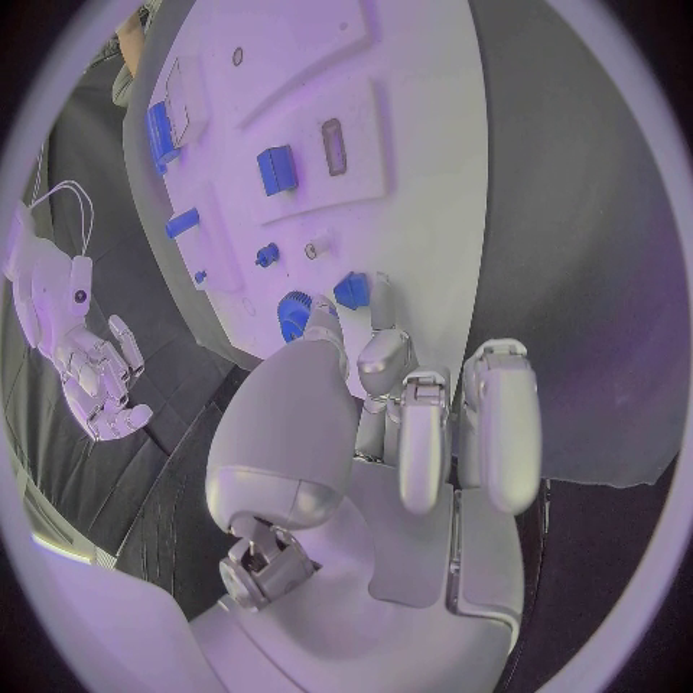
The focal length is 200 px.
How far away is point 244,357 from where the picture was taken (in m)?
0.353

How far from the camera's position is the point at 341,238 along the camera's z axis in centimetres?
12.1

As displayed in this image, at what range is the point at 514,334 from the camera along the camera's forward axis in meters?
0.099

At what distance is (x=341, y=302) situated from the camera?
0.447ft

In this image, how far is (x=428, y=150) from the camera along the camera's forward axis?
70 millimetres

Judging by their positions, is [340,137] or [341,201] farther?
[341,201]

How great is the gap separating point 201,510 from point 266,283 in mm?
854

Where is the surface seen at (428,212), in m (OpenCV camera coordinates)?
(0.041, -0.057, 0.087)

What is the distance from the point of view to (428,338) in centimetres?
12.9

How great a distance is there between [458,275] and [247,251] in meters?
0.186

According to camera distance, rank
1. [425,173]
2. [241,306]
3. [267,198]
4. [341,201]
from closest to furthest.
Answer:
[425,173]
[341,201]
[267,198]
[241,306]

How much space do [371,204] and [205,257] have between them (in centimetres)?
21.3

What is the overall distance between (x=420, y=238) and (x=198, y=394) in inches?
53.00

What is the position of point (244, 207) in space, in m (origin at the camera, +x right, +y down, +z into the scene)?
(-0.090, -0.098, 0.138)

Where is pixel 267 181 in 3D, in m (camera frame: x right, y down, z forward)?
(-0.047, -0.078, 0.092)

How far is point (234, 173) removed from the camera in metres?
0.123

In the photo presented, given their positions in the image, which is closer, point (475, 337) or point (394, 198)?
point (394, 198)

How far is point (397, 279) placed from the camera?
118mm

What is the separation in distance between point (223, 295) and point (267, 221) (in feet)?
0.571

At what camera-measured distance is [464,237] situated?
3.33 inches

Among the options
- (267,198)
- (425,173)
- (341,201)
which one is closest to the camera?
(425,173)

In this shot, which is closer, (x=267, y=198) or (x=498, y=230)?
(x=498, y=230)

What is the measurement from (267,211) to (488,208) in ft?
0.475
